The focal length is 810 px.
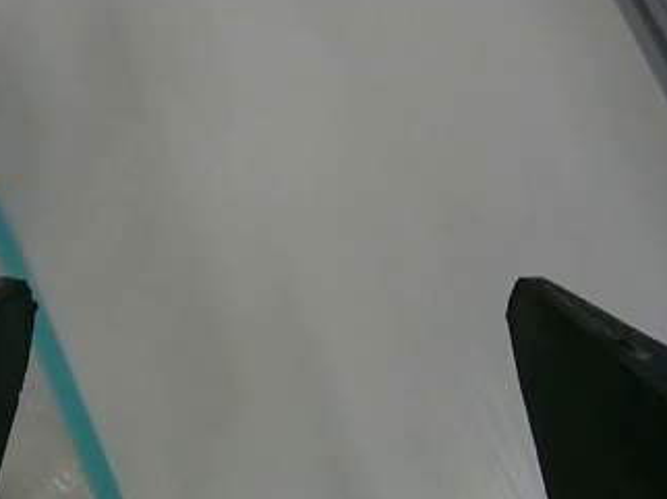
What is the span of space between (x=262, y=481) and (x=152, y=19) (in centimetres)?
30.6

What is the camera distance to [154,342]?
46.5 centimetres

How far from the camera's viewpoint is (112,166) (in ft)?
1.646

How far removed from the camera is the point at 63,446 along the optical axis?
45.2 centimetres

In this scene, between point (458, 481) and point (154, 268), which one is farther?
point (154, 268)

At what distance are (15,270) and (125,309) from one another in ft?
0.251

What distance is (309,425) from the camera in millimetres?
443

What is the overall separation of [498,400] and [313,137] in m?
0.186

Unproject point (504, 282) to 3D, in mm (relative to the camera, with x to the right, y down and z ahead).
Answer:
(94, 18, 458)

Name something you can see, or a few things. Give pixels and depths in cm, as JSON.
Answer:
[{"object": "strip", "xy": [50, 361], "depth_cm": 46.7}]

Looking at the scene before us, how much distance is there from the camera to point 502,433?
1.422 feet

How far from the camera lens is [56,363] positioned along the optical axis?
1.530 feet

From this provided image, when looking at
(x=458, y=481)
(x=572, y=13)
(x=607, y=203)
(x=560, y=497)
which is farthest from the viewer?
(x=572, y=13)

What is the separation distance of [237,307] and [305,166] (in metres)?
0.094

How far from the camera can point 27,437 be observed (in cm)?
45.5

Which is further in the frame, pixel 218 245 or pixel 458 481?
pixel 218 245

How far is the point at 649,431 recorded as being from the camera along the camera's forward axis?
9.9 centimetres

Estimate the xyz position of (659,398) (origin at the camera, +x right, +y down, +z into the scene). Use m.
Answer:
(0.037, 0.017, 0.096)
